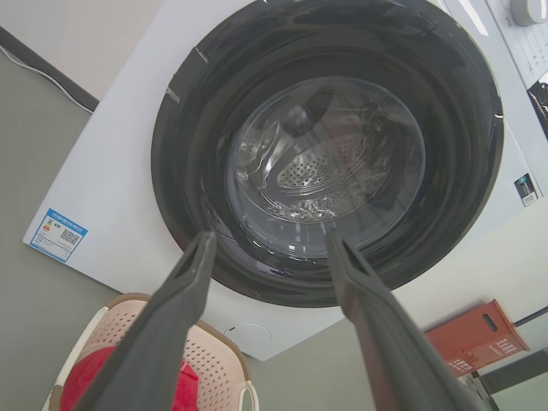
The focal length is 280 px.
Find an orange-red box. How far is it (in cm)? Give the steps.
Position in the image: (475, 337)
Edges: (462, 313), (489, 364)
Span in the image = √((489 - 462)² + (364 - 313)²) = 58 px
Physical span ≈ 26.0 cm
Distance from the camera = focal length × physical span / span in the image = 280 × 26.0 / 58 = 125.5 cm
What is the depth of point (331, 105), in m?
0.365
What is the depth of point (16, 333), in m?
0.377
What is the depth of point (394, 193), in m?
0.436
